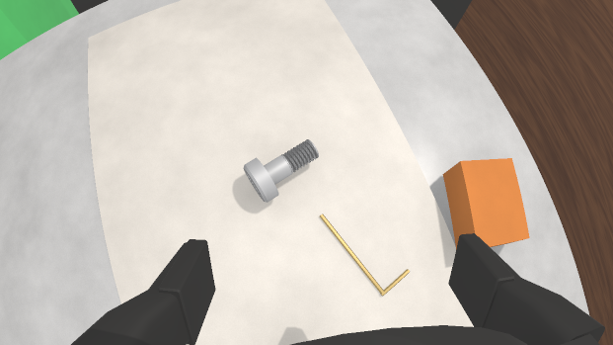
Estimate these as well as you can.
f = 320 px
Is my end effector aligned on the bolt inside 1 cm?
no
Is my end effector aligned on the hex key inside 4.3 cm?
no
Is my end effector aligned on the block inside 5 cm?
no
Is my end effector aligned on the point at (304,188) inside 1 cm?
no
Would the tool's pointing direction hit within 5 cm of the point at (242,44)?
no
Does the point at (97,121) appear on the left or right relative to the tool tip?
left
If I want the jaws centered on the point at (97,121) vertically in the wrist view, how far up or down do I go?
up by 3.2 cm
How far is the point at (304,188) in front of your fingers, counting only the direction they point?
about 13.3 cm
